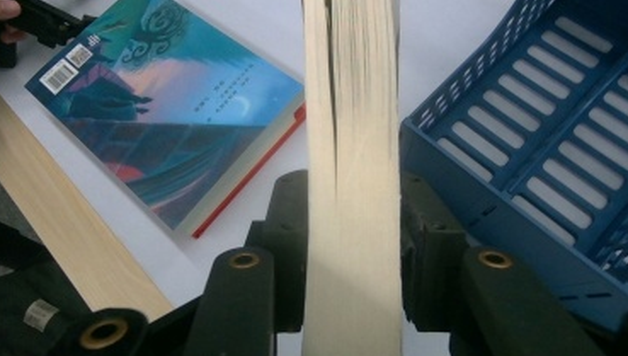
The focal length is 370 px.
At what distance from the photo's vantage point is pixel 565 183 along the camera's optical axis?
1.063 feet

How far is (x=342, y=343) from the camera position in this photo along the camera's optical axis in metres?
0.071

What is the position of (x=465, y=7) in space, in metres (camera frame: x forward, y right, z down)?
(0.401, 0.166, -0.186)

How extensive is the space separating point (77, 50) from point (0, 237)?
339 millimetres

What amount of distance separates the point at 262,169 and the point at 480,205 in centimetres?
19.6

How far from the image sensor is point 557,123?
0.339m

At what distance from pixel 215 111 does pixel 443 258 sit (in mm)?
295

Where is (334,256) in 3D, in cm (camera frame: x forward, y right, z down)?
(7.5, 0.4, 1.6)

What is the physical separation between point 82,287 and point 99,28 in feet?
0.877

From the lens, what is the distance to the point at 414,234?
0.082 m

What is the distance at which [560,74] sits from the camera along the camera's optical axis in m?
0.359

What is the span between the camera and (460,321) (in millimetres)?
74

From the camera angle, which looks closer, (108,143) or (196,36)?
(108,143)

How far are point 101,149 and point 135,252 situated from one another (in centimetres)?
10.1

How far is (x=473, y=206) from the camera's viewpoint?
27.6cm

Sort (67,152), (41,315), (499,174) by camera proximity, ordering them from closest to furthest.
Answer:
(499,174) < (67,152) < (41,315)

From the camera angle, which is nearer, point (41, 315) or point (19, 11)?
point (19, 11)

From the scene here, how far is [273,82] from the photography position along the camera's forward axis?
33.8cm

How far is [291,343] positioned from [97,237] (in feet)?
0.745

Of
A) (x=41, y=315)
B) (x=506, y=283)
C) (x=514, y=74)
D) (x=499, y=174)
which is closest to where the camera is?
(x=506, y=283)

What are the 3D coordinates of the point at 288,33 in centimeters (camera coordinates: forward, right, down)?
(41.4, -2.9, -16.3)

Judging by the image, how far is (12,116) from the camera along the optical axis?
43.8cm

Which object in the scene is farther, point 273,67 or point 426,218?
point 273,67
